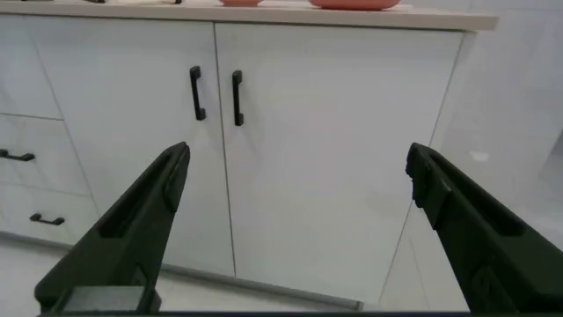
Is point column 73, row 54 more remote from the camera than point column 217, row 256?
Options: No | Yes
No
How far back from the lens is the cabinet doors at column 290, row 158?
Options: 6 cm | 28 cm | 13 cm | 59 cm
59 cm
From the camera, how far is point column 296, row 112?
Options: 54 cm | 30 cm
54 cm
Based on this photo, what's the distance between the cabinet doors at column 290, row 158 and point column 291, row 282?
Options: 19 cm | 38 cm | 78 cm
38 cm
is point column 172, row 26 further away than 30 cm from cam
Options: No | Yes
Yes
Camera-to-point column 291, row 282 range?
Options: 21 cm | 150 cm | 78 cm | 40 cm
78 cm
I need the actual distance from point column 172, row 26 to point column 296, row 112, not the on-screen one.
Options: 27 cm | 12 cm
27 cm
